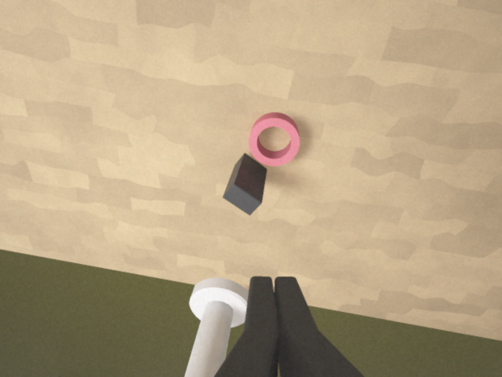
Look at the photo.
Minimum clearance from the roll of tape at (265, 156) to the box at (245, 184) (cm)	0.9 centimetres
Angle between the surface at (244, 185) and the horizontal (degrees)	89 degrees
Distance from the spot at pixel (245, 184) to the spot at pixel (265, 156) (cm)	4.1 centimetres
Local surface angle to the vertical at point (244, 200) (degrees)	90 degrees
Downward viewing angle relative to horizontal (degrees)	58 degrees
